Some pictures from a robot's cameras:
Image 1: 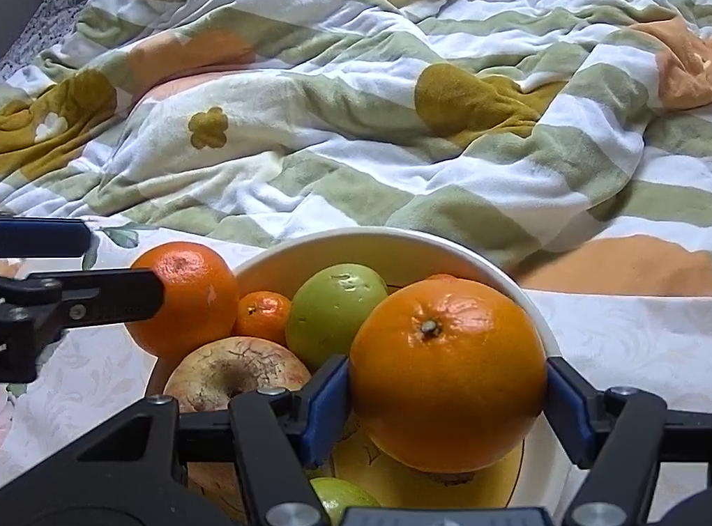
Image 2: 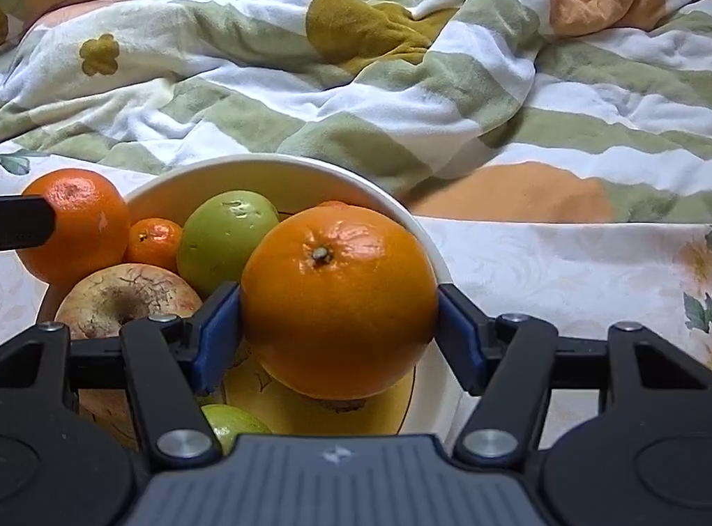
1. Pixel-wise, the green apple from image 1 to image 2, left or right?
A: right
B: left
B
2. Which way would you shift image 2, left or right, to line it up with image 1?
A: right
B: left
A
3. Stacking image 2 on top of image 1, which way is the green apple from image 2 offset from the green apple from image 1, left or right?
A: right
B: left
B
